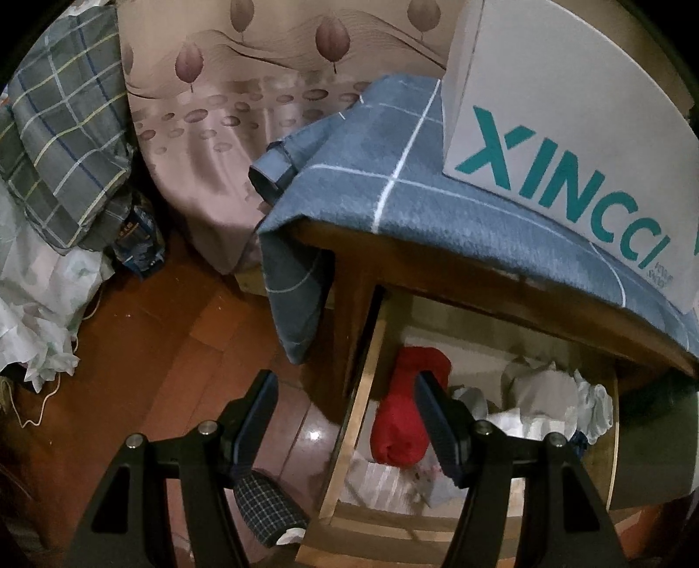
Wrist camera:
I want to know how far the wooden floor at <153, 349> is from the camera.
0.546 m.
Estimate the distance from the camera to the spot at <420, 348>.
0.279 m.
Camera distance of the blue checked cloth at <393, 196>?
0.099 m.
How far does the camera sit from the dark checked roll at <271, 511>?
0.333 m.
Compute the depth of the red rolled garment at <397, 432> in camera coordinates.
0.212 m.
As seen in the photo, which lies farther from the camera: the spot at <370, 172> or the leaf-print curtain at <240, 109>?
The leaf-print curtain at <240, 109>.
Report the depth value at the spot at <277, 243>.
0.129 m.
